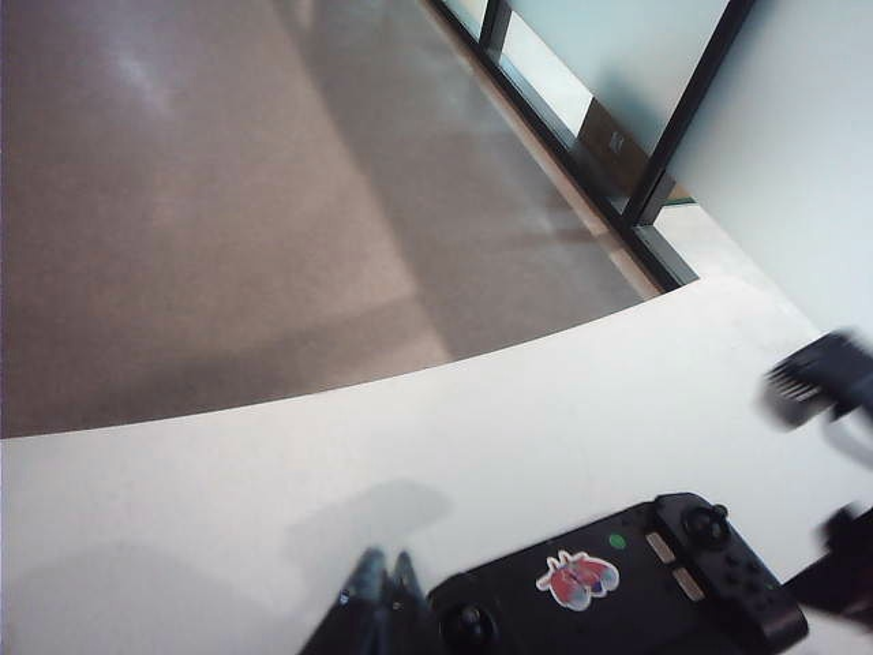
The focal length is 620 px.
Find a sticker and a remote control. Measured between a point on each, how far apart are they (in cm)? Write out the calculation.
Sticker: pixel (577, 579), depth ≈ 36.3 cm
Remote control: pixel (656, 579), depth ≈ 37.1 cm
Difference in the image plane ≈ 4.9 cm
Depth difference = 37.1 − 36.3 = 0.8 cm
Total distance = √(difference in the image plane² + depth difference²) = √(4.9² + 0.8²) = 5.0 cm
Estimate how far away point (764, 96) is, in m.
1.461
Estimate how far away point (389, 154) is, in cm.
199.7
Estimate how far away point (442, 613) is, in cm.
32.8
